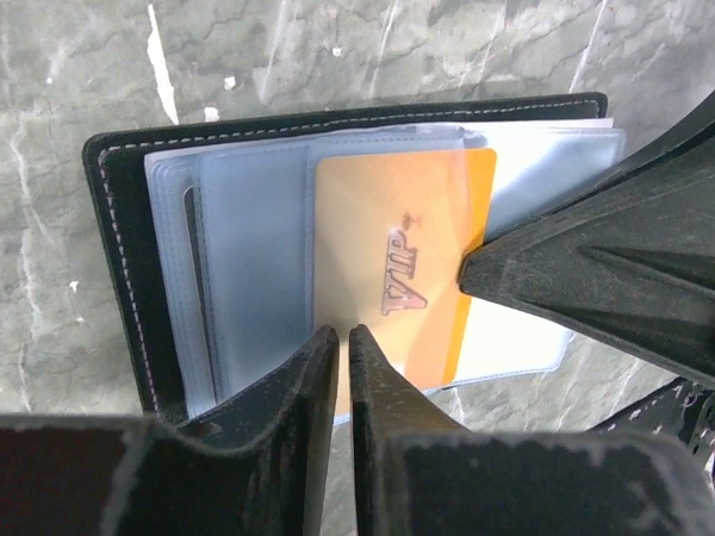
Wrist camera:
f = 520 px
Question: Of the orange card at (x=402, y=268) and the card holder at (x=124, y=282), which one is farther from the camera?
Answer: the orange card

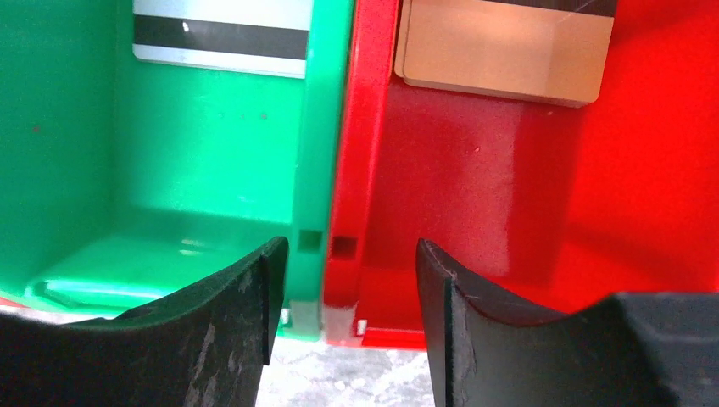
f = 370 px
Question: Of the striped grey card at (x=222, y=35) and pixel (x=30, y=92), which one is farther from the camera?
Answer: the striped grey card at (x=222, y=35)

